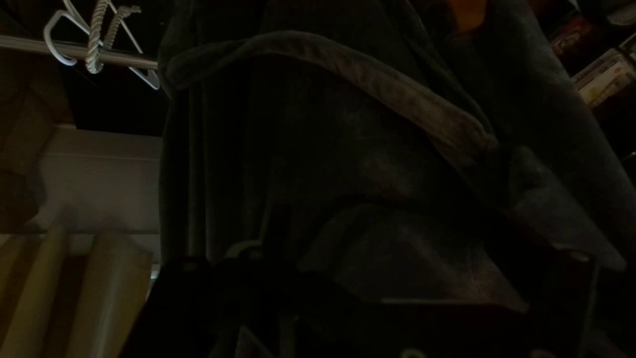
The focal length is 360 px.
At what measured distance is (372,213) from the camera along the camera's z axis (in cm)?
37.2

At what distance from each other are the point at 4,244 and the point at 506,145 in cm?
130.8

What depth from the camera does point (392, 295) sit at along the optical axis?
318mm

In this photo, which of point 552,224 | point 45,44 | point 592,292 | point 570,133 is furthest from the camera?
point 45,44

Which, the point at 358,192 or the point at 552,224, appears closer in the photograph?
the point at 552,224

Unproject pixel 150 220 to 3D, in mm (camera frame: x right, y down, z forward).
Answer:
(-608, 143, 1308)

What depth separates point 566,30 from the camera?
1503 millimetres

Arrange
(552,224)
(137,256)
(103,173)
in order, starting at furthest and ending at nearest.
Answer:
(103,173), (137,256), (552,224)

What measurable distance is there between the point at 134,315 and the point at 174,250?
765mm

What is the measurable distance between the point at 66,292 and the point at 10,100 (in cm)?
56.2

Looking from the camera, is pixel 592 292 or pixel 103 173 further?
pixel 103 173

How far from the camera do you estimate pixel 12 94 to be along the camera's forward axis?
102.3 cm

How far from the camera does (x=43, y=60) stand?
1.056 meters

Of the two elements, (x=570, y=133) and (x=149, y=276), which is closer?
(x=570, y=133)

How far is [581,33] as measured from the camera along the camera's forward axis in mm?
1500

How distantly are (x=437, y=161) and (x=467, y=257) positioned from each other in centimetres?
13.1

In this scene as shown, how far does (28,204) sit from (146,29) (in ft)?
2.663

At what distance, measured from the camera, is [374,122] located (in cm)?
42.5

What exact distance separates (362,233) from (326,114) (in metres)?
0.160

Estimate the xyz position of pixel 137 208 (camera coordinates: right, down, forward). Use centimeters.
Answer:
(-66.3, 10.1, 132.3)

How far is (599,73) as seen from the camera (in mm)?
1362

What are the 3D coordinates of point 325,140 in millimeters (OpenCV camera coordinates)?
(6, -47, 432)

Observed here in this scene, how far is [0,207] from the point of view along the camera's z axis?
109.5 cm
